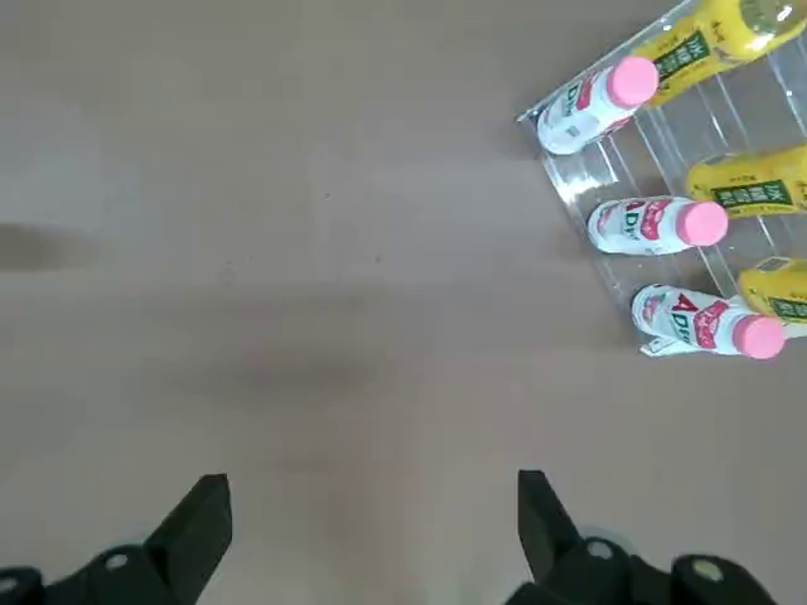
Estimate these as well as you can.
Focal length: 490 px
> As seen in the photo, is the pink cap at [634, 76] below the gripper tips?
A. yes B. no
B. no
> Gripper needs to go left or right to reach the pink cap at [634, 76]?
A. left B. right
B. right
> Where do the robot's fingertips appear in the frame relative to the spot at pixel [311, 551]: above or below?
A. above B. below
A. above
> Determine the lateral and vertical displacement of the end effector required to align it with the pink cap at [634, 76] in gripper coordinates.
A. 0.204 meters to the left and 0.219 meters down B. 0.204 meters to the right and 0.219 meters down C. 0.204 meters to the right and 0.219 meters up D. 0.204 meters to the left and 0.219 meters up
C. 0.204 meters to the right and 0.219 meters up
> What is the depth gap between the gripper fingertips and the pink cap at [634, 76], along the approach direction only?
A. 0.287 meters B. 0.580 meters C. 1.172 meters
A. 0.287 meters
